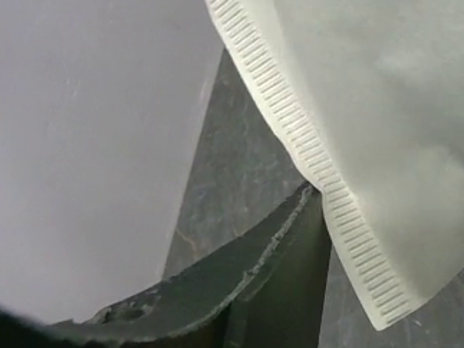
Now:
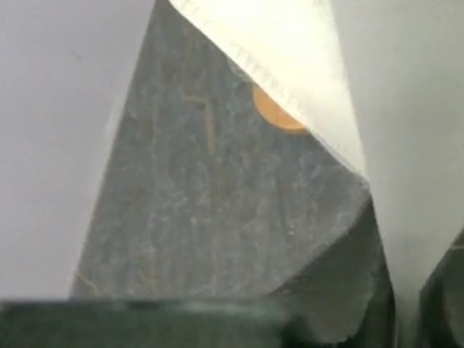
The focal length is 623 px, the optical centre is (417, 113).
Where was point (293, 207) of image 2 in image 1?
hidden
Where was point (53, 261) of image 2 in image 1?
[155, 218]
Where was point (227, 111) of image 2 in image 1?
hidden
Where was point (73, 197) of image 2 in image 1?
[172, 159]
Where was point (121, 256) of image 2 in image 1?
[216, 215]
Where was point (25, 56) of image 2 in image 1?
[129, 24]
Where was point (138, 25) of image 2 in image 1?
out of view
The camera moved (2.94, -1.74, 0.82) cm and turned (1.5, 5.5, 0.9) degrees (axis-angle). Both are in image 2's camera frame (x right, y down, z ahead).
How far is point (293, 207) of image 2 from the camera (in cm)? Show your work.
Match in image 1: hidden, so can't triangulate
Estimated depth ≈ 64.1 cm
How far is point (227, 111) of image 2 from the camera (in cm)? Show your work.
Match in image 1: hidden, so can't triangulate
Estimated depth ≈ 74.2 cm
